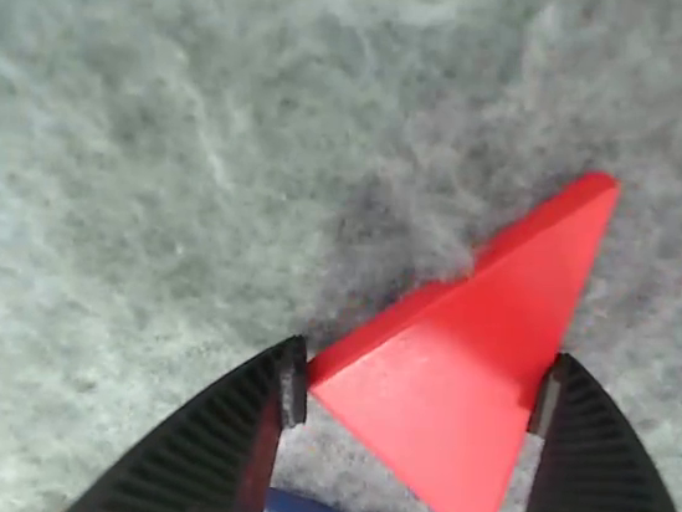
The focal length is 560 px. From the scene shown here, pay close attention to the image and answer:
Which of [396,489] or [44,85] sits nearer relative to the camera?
[44,85]

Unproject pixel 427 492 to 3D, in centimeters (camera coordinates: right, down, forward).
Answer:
(1.9, 5.1, 12.1)

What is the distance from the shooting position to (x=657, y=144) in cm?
10.0

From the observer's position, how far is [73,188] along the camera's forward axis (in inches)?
4.26

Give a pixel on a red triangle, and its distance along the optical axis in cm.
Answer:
[460,354], 10.8 cm

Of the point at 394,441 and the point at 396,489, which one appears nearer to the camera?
the point at 394,441

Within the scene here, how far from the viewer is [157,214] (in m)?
0.110

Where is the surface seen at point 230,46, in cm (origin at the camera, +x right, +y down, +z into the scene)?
(-1.8, -3.5, 9.5)

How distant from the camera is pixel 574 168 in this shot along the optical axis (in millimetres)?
102

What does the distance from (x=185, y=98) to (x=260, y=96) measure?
1.3 centimetres

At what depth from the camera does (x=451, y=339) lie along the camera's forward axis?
10.6 centimetres

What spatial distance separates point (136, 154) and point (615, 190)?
0.085 metres

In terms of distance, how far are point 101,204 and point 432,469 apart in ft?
0.283

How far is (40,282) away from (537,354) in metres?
0.102

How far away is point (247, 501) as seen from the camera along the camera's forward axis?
0.091 metres

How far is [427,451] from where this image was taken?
4.60 inches

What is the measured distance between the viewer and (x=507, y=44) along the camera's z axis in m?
0.093

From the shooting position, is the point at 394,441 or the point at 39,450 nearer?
the point at 394,441
